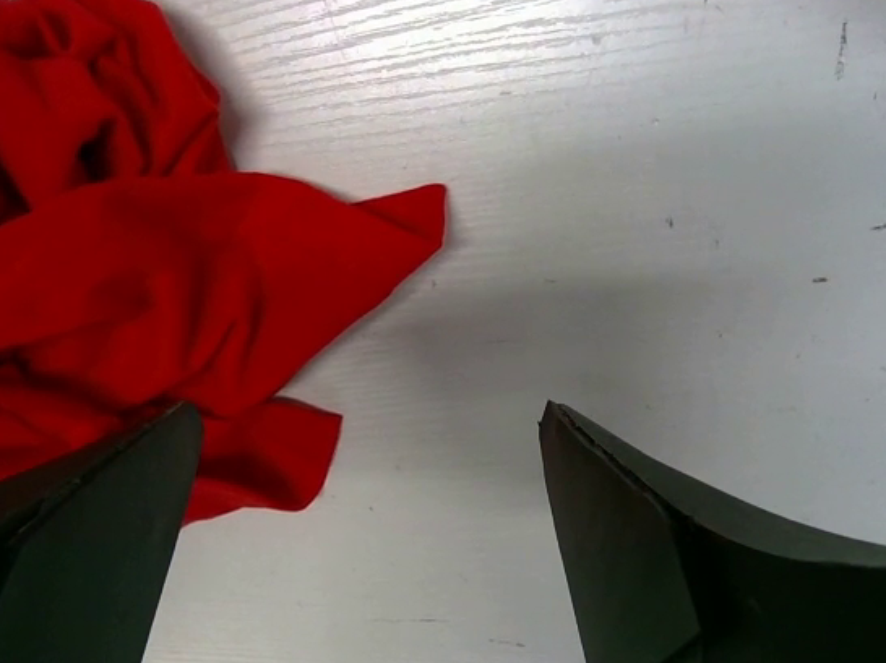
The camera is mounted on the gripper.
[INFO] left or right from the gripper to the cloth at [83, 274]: left
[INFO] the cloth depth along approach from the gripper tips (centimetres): 4.9
